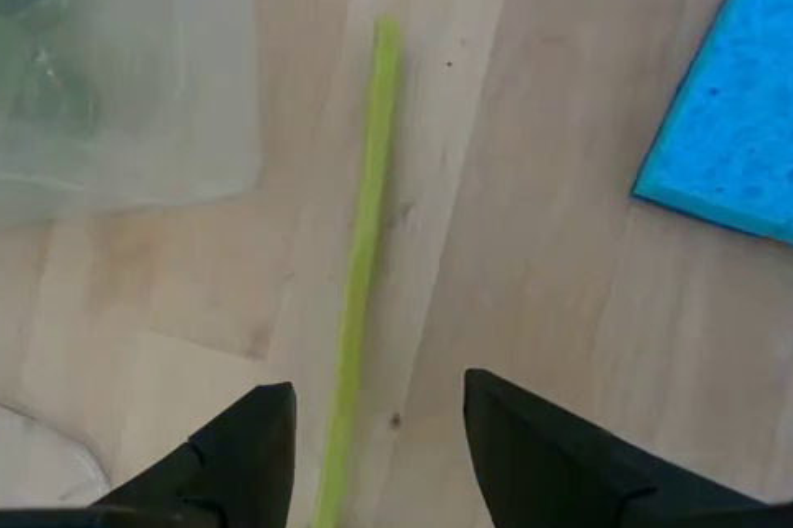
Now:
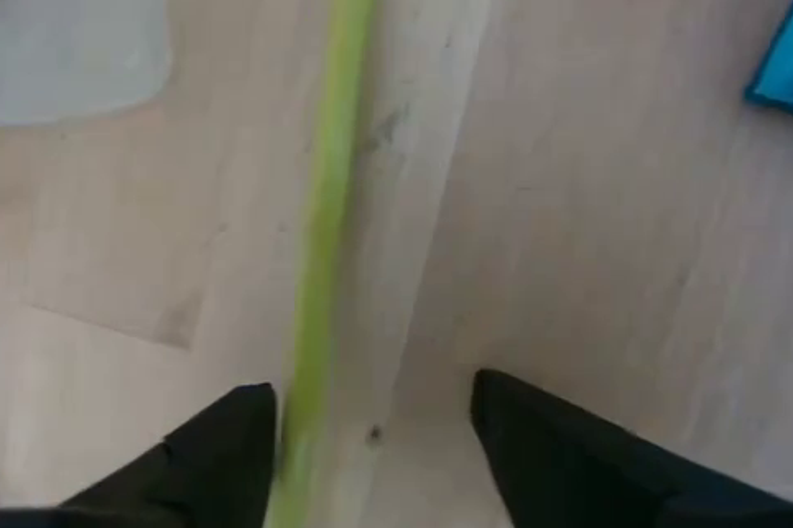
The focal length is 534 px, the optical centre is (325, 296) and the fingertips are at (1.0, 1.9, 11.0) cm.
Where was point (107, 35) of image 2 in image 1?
[218, 150]
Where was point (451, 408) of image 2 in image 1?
[449, 402]
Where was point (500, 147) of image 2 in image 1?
[478, 226]
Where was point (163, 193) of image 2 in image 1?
[249, 253]
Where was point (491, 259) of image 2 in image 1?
[473, 301]
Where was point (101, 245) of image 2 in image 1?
[203, 288]
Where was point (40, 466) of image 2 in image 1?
[145, 446]
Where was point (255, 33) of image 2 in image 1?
[317, 152]
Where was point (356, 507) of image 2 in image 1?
[379, 477]
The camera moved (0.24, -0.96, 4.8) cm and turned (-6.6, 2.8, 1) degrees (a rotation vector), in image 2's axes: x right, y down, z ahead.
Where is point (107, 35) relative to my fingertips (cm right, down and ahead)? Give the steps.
In image 1: (218, 150)
Lens distortion: small
With the camera's turn undone = (218, 150) rotated by (6.6, -2.8, -1) degrees = (182, 82)
Shift in x = 182 − 107 = 75 px
Pixels from centre = 182 − 325 = -143 px
Depth = (focal length × move right − pixels from centre × move ahead) ÷ shift = (534 × 0.24 − (-143) × 4.8) ÷ 75 = (128.16 − (-686.4)) ÷ 75 = 814.56 ÷ 75 = 10.9 cm
Right of the camera = (x − centre x) × depth ÷ focal length = (107 − 325) × 10.9 ÷ 534 = -4.4 cm
Down from the camera = (y − centre y) × depth ÷ focal length = (35 − 296) × 10.9 ÷ 534 = -5.3 cm
Offset = (right, down, depth) − fingertips = (-4.4, -5.3, 10.9) − (1.0, 1.9, 11.0) = (-5.4, -7.2, -0.1) cm
Between the fingers? no
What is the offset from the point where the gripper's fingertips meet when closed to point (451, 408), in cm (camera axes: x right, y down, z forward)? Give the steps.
In image 1: (449, 402)
Lens distortion: small
With the camera's turn undone = (449, 402) rotated by (6.6, -2.8, -1) degrees = (421, 337)
Shift in y = 337 − 408 = -71 px
Pixels from centre = 337 − 296 = 41 px
Depth = (focal length × move down − pixels from centre × move ahead) ÷ shift = (534 × (-0.96) − 41 × 4.8) ÷ (-71) = (-512.64 − 196.8) ÷ (-71) = -709.44 ÷ (-71) = 10.0 cm
Right of the camera = (x − centre x) × depth ÷ focal length = (451 − 325) × 10.0 ÷ 534 = 2.4 cm
Down from the camera = (y − centre y) × depth ÷ focal length = (408 − 296) × 10.0 ÷ 534 = 2.1 cm
Offset = (right, down, depth) − fingertips = (2.4, 2.1, 10.0) − (1.0, 1.9, 11.0) = (1.4, 0.2, -1.0) cm
Between the fingers? yes
